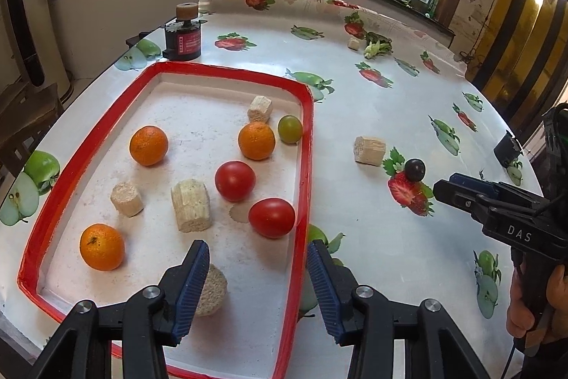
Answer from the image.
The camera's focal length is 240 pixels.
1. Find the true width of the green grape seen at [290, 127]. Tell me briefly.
1.0 inches
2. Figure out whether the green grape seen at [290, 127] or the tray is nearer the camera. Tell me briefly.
Looks like the tray.
